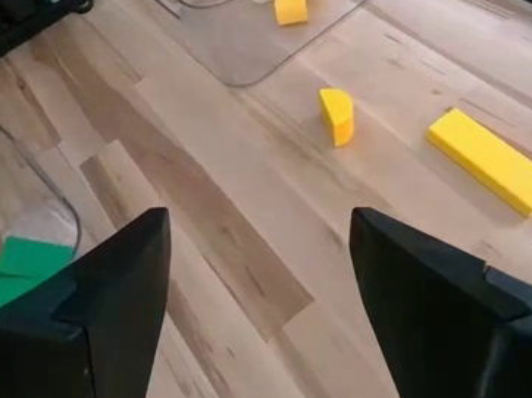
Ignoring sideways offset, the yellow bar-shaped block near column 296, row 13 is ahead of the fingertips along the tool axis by 0.39 m.
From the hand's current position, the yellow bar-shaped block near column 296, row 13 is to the right.
